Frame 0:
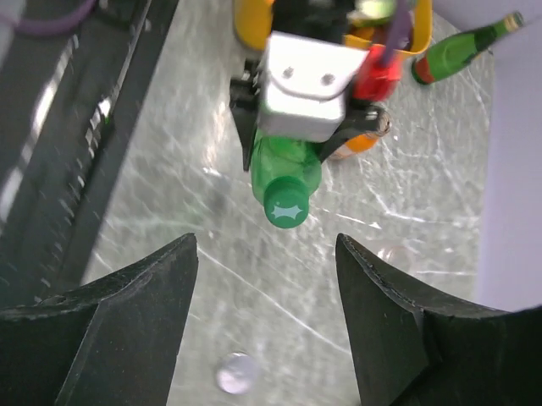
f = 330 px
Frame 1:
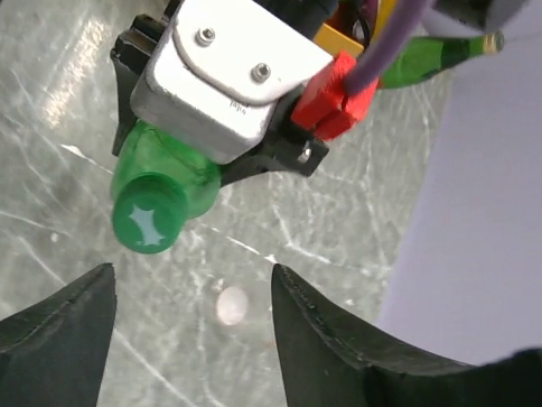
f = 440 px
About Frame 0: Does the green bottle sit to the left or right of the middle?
right

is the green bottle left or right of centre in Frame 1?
left

